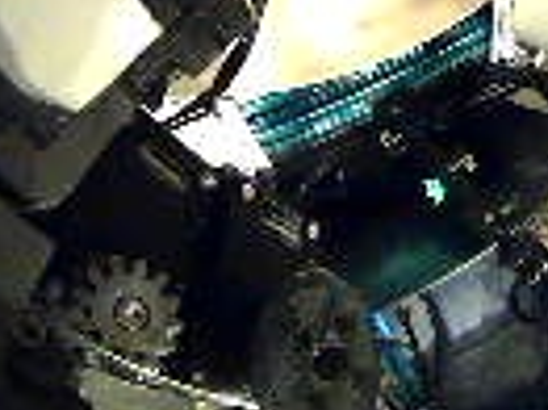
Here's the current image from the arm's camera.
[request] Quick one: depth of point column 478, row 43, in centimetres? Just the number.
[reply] 33.4
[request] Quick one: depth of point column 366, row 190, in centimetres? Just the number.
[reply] 43.1
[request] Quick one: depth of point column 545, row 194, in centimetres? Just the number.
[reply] 29.1
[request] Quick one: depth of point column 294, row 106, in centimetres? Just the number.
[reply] 34.2
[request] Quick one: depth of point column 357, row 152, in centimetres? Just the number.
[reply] 41.9
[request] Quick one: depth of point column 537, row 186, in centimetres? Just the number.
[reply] 30.4
